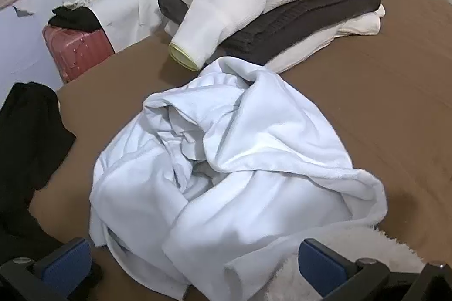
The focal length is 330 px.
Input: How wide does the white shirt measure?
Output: About 0.256 metres
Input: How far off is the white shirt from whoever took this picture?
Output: About 0.284 metres
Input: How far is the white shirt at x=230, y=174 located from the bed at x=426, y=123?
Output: About 0.276 metres
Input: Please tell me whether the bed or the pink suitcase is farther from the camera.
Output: The pink suitcase
